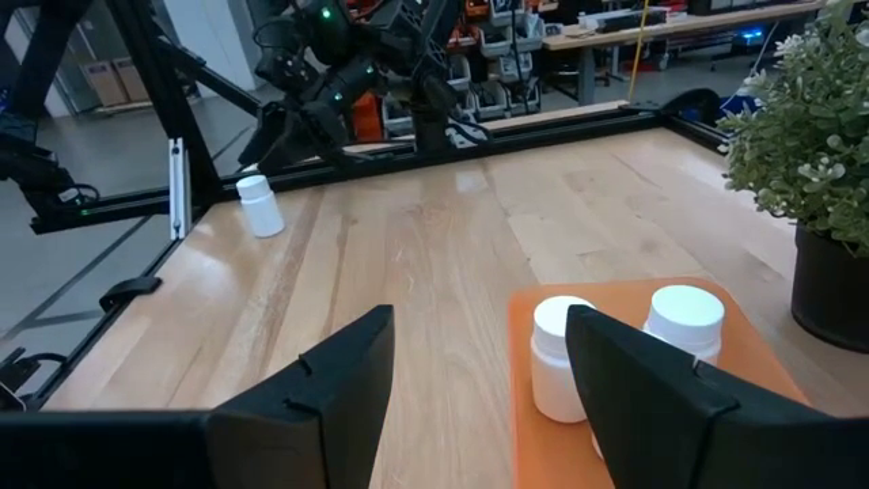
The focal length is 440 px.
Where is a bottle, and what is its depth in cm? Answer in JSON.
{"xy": [254, 190], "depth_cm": 52.4}
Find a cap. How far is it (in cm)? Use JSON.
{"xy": [686, 313], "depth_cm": 23.2}
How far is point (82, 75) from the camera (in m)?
4.679
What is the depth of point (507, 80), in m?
2.176
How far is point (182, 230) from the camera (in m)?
0.590
